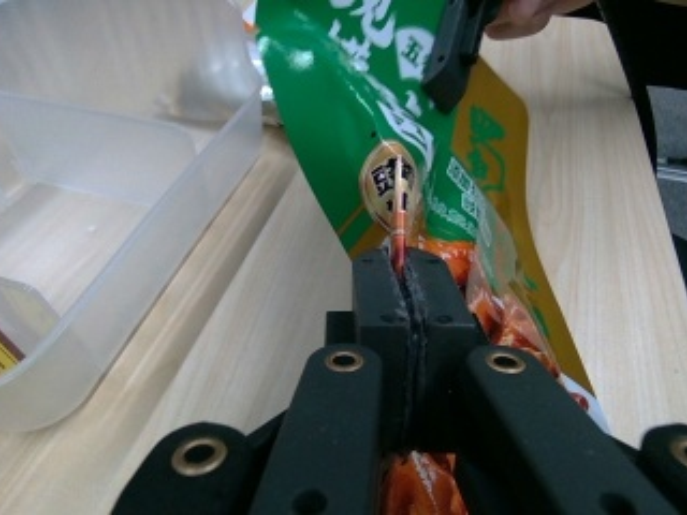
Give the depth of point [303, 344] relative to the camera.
about 21.8 centimetres

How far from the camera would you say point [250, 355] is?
about 21.5 centimetres

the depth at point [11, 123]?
about 26.5 centimetres

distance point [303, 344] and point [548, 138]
about 23.0 centimetres

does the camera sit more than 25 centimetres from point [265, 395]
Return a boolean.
false

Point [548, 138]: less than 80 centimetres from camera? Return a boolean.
true

